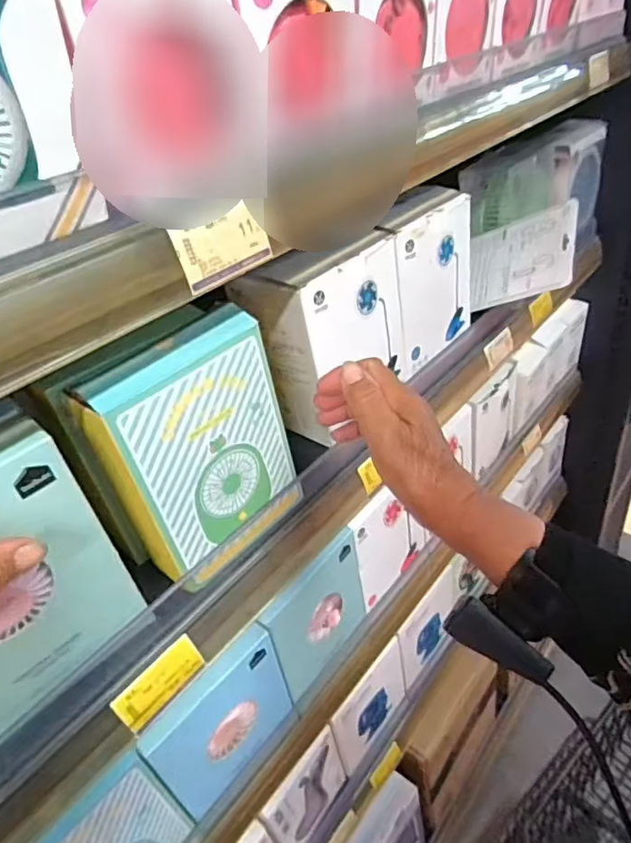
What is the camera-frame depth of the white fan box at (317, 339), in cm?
55.5
